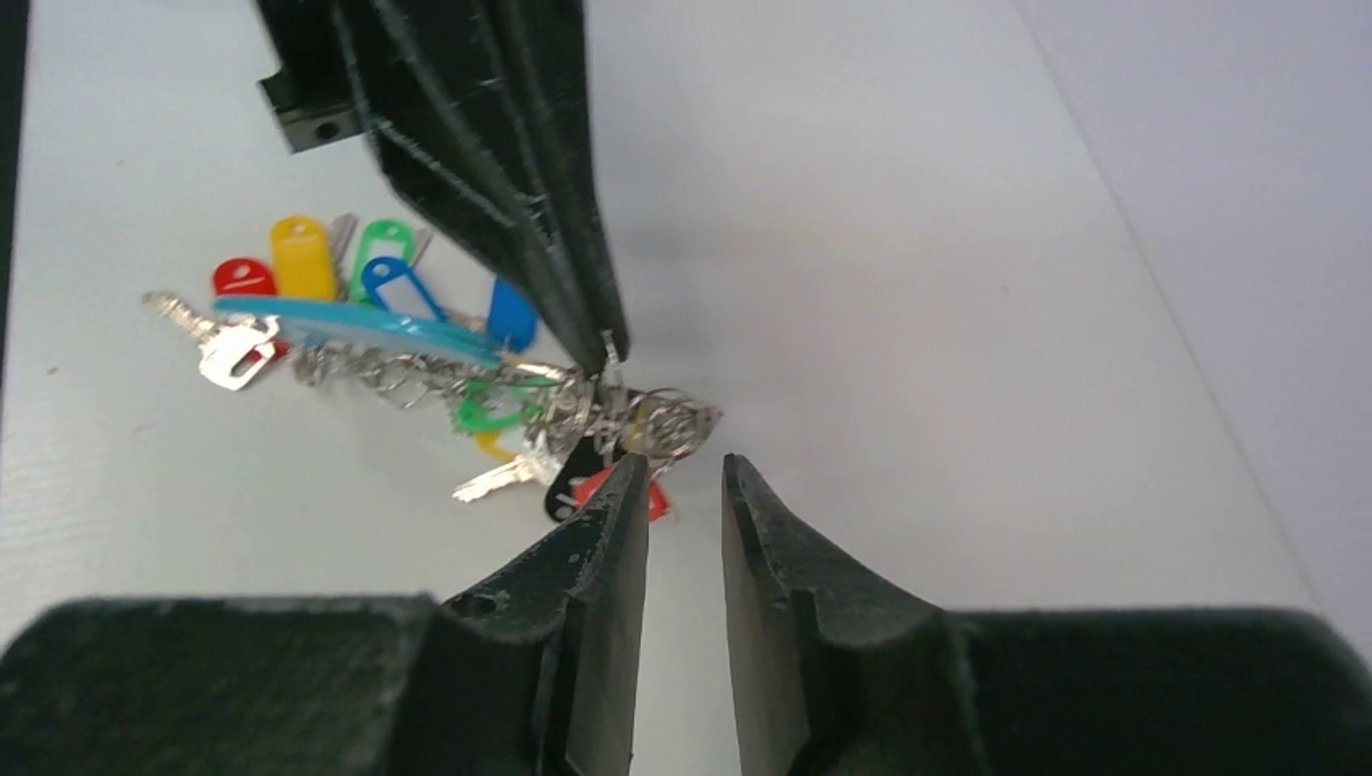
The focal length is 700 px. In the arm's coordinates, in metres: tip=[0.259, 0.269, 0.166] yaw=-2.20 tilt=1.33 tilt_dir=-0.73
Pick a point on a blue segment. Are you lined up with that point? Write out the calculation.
Blue segment: at (512, 319)
Spot straight below the gripper: (548, 579)
Offset right in the image ≈ -0.026 m
Offset up in the image ≈ 0.117 m
Image right, in the arm's axes = (cos(yaw), sin(yaw)) = (cos(-2.20), sin(-2.20)) = (-0.589, -0.808)
Image up, in the arm's axes = (-sin(yaw), cos(yaw)) = (0.808, -0.589)
Move = offset right × image right + offset up × image up = -0.026 × (-0.589, -0.808) + 0.117 × (0.808, -0.589) = (0.110, -0.048) m
Goal = tip + move = (0.259, 0.269) + (0.110, -0.048) = (0.369, 0.221) m
Distance to move = √(0.110² + (-0.048)²) = 0.120 m
Lined up (within 0.02 m)? 0.120 ≥ 0.02, so no
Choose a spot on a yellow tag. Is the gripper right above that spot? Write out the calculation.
Yellow tag: at (301, 262)
Spot straight below the gripper: (548, 579)
Offset right in the image ≈ -0.116 m
Offset up in the image ≈ 0.126 m
Image right, in the arm's axes = (cos(yaw), sin(yaw)) = (cos(-2.20), sin(-2.20)) = (-0.589, -0.808)
Image up, in the arm's axes = (-sin(yaw), cos(yaw)) = (0.808, -0.589)
Move = offset right × image right + offset up × image up = -0.116 × (-0.589, -0.808) + 0.126 × (0.808, -0.589) = (0.170, 0.020) m
Goal = tip + move = (0.259, 0.269) + (0.170, 0.020) = (0.429, 0.289) m
Distance to move = √(0.170² + 0.020²) = 0.171 m
Lined up (within 0.02 m)? 0.171 ≥ 0.02, so no
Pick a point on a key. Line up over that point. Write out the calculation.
Key: at (235, 346)
Spot straight below the gripper: (548, 579)
Offset right in the image ≈ -0.132 m
Offset up in the image ≈ 0.084 m
Image right, in the arm's axes = (cos(yaw), sin(yaw)) = (cos(-2.20), sin(-2.20)) = (-0.589, -0.808)
Image up, in the arm's axes = (-sin(yaw), cos(yaw)) = (0.808, -0.589)
Move = offset right × image right + offset up × image up = -0.132 × (-0.589, -0.808) + 0.084 × (0.808, -0.589) = (0.146, 0.057) m
Goal = tip + move = (0.259, 0.269) + (0.146, 0.057) = (0.405, 0.326) m
Distance to move = √(0.146² + 0.057²) = 0.157 m
Lined up to begin with (within 0.02 m)? 0.157 ≥ 0.02, so no
